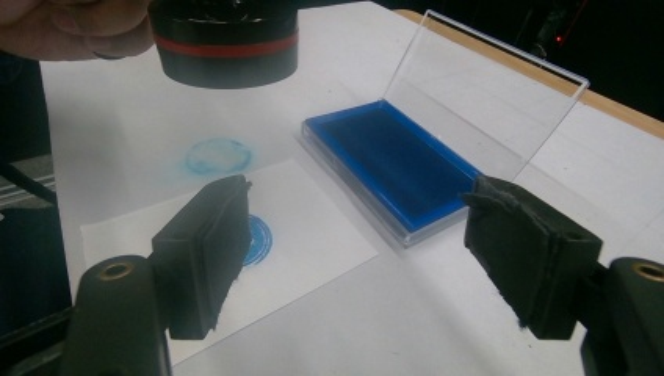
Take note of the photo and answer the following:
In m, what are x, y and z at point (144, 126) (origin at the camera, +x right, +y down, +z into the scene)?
(-0.156, -0.052, 0.283)

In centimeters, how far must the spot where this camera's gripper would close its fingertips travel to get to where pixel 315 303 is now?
9.0

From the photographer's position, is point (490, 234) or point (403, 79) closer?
point (490, 234)

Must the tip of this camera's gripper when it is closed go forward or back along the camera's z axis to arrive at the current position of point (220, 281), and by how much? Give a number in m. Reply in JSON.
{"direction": "back", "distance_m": 0.036}

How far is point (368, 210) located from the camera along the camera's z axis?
0.234 m

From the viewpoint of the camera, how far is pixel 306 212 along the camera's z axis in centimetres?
22.8

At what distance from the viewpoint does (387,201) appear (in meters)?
0.221

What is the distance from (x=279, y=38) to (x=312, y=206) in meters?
0.133

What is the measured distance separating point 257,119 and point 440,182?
0.167m

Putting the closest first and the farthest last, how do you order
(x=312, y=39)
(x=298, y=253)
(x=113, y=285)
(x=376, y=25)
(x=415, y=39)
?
(x=113, y=285)
(x=298, y=253)
(x=415, y=39)
(x=312, y=39)
(x=376, y=25)

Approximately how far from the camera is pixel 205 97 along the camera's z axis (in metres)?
0.325

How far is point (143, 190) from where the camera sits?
9.07 inches

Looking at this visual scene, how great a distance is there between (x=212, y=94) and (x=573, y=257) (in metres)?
0.328

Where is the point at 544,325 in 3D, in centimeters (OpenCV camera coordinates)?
(4.5, 2.9, 7.1)

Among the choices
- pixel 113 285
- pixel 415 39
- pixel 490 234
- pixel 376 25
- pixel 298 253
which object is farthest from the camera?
pixel 376 25

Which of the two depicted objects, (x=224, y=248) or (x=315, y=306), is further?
(x=315, y=306)

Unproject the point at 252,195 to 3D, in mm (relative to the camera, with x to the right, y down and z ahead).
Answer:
(-54, 5, 235)

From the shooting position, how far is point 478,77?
253 millimetres

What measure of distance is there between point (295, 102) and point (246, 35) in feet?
0.740

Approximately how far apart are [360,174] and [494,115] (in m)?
0.107

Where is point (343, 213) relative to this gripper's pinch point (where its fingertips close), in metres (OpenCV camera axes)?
(0.000, 0.011, 0.118)

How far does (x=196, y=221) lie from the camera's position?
0.235ft

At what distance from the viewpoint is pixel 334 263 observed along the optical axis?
20.0cm

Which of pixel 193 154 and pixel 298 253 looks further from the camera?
pixel 193 154

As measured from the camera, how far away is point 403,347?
16.8 centimetres

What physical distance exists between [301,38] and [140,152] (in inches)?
11.03

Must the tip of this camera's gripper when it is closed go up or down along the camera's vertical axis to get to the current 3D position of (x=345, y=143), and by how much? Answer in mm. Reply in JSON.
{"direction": "up", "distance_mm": 41}
